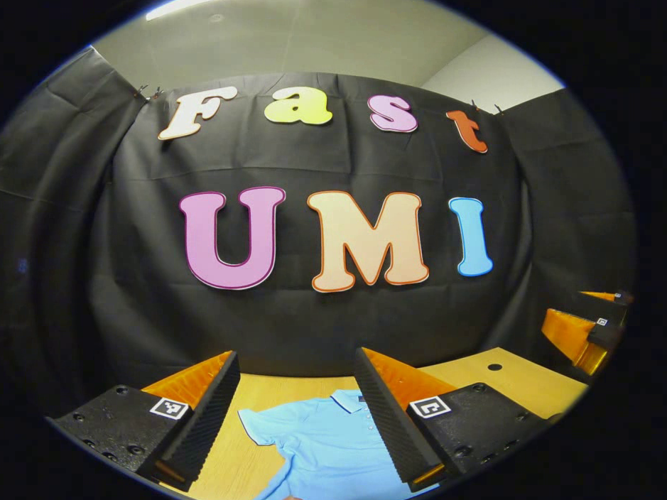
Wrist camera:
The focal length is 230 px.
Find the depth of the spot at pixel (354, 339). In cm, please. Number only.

58.2

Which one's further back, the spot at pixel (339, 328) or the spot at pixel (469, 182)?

spot at pixel (469, 182)

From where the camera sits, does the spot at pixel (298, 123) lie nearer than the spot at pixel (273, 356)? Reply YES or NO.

NO

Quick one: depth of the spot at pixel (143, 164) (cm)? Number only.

57.4

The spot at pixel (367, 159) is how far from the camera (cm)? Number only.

68.0

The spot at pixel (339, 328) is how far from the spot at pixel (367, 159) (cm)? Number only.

58.7

